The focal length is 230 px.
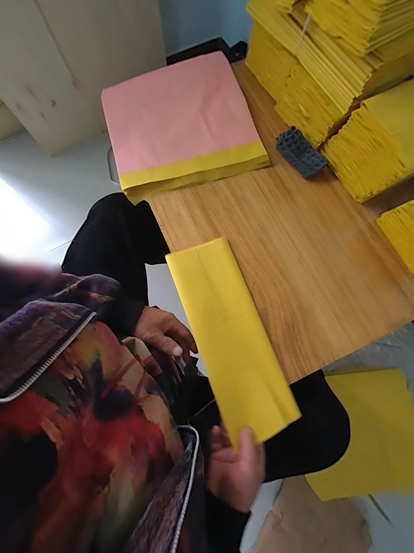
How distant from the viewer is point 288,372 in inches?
15.15

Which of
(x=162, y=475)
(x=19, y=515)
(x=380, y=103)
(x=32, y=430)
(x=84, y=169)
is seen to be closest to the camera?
(x=19, y=515)

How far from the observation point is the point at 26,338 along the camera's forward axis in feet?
0.599

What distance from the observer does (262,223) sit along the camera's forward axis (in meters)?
0.450

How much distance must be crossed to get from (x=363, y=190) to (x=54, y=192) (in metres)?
1.313

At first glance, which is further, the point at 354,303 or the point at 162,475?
the point at 354,303

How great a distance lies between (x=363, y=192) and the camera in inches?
17.16

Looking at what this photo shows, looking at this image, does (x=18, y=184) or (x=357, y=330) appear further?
(x=18, y=184)

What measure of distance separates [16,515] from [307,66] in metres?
0.660

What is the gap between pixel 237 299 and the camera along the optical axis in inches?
15.97

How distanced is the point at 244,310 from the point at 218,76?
20.46 inches

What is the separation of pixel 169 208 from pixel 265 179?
203 millimetres

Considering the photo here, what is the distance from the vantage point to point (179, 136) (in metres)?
0.487

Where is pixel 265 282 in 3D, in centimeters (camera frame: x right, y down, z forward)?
(10.7, 1.0, 42.4)

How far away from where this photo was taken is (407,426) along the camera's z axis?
0.595m

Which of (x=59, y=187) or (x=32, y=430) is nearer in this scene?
(x=32, y=430)

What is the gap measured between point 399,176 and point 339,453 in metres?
0.460

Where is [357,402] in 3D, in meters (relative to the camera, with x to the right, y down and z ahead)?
(0.423, 0.352, 0.651)

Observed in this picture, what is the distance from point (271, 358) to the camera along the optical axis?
0.387 m

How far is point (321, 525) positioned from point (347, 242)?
894mm

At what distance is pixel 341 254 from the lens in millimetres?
438

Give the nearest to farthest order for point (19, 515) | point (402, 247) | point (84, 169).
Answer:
point (19, 515) < point (402, 247) < point (84, 169)

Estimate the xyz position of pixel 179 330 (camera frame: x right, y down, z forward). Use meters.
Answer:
(-0.045, 0.088, 0.379)
